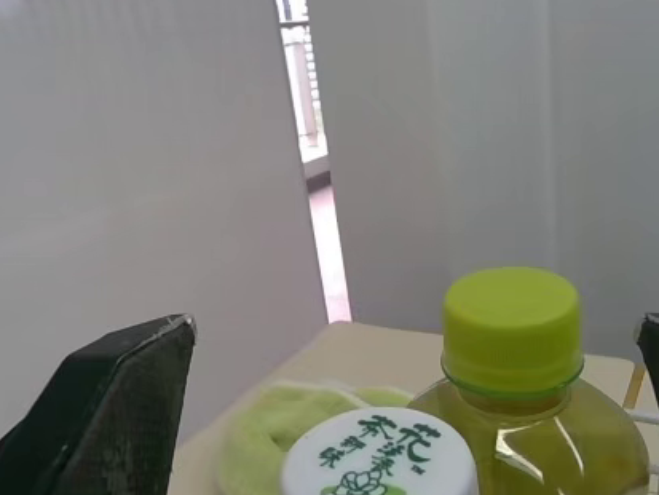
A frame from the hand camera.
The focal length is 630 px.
Say whether the point at x=264, y=82 sits closer to the lens than the point at x=152, y=154 does.

No

Would you say the point at x=158, y=91 or the point at x=453, y=433 is farther from the camera?

The point at x=158, y=91

Tell me the distance between the camera and the point at x=288, y=187.

838 millimeters

